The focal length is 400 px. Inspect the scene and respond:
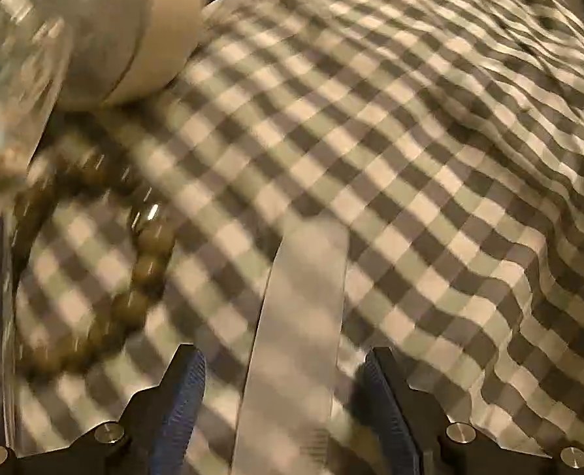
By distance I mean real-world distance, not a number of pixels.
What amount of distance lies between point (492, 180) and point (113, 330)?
0.492ft

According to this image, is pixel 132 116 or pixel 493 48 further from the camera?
pixel 493 48

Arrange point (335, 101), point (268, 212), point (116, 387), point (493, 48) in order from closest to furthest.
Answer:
point (116, 387) < point (268, 212) < point (335, 101) < point (493, 48)

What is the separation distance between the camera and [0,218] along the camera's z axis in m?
0.118

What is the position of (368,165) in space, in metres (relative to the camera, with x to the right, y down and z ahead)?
(0.028, -0.026, 0.145)

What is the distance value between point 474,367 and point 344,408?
44mm

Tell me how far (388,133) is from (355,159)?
2.0cm

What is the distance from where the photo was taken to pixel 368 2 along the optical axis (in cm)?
18.6

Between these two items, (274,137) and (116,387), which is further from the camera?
(274,137)

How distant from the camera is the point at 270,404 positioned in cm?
11.2

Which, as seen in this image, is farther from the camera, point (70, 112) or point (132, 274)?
point (70, 112)

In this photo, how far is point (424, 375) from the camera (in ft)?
0.377

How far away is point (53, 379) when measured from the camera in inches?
4.36

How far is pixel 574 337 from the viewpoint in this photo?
0.391ft

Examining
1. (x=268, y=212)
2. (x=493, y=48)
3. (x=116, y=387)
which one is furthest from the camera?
(x=493, y=48)

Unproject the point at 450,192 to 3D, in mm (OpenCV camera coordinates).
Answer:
(60, -17, 143)

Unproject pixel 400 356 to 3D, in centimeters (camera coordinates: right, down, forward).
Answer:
(3.4, 3.7, 11.8)

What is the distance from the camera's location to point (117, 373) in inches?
4.47

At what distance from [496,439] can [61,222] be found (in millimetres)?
169

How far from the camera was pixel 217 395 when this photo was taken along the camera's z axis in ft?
0.370

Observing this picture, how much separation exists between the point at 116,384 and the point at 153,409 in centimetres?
3.7

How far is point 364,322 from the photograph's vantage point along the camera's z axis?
0.122 m

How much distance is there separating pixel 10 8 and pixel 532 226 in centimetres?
22.7
